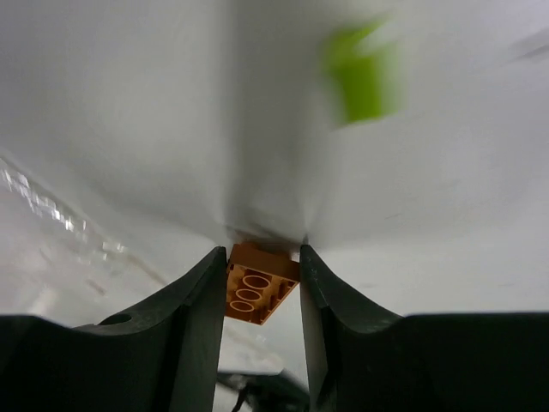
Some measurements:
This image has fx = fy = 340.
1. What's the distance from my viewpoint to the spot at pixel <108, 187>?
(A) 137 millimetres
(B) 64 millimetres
A
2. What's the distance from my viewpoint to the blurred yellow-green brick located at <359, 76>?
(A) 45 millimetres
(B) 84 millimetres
B
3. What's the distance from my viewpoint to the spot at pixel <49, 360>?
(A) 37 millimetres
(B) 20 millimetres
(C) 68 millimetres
A
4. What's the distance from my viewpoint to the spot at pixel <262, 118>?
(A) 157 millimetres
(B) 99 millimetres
B
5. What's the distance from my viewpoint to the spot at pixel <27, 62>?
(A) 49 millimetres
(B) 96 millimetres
B
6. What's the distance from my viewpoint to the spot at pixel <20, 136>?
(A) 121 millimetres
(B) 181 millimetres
A
